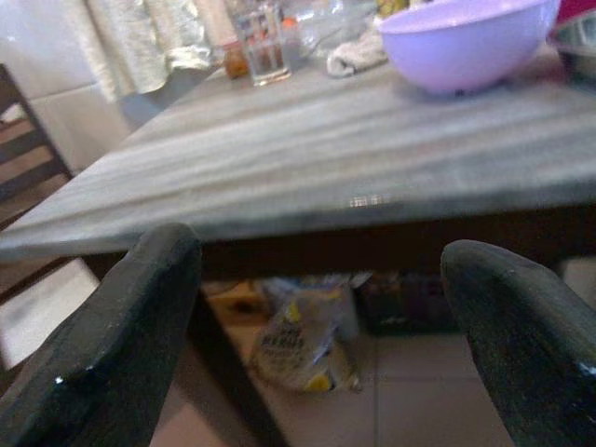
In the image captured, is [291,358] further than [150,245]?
Yes

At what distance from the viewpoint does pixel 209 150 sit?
365 mm

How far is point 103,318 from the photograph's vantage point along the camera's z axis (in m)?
0.06

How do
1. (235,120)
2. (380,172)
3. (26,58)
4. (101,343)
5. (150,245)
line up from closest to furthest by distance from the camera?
(101,343)
(150,245)
(380,172)
(235,120)
(26,58)

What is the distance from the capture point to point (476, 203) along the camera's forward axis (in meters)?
0.21

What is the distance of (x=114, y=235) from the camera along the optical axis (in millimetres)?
278

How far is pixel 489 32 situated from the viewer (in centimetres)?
25.7

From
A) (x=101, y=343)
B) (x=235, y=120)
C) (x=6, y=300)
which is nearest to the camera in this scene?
(x=101, y=343)

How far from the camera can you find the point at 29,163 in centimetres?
86.0

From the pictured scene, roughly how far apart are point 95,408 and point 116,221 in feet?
0.86

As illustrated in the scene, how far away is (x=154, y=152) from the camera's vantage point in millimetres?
411

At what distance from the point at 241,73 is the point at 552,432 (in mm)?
627

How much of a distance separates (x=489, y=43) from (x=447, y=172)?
0.374 feet

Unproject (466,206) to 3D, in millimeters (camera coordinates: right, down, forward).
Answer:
(92, -10, 210)

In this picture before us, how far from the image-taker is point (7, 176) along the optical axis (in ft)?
2.78

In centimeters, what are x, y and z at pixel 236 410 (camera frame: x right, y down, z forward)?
(-8.1, 23.3, 47.0)

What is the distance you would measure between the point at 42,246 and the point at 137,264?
0.939 feet

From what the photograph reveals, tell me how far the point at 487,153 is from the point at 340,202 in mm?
94

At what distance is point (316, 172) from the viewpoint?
10.42 inches

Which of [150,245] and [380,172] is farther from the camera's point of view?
[380,172]

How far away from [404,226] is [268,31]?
0.40 meters

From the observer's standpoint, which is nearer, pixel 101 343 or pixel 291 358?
pixel 101 343

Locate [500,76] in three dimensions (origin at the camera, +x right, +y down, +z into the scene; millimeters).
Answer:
(154, -114, 290)
